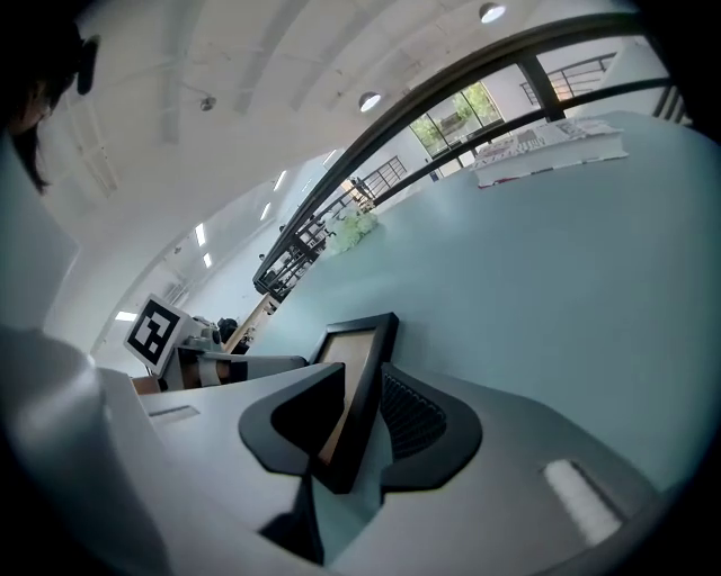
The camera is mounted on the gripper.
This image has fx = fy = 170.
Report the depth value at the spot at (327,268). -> 52.9 cm
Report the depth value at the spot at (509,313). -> 9.6 cm
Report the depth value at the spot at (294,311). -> 45.1 cm
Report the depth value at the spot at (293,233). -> 108.7 cm
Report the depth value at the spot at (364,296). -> 25.2 cm
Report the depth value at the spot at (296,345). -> 28.6 cm
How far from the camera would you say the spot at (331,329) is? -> 21.7 cm
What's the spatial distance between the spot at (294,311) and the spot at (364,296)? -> 28.0 cm
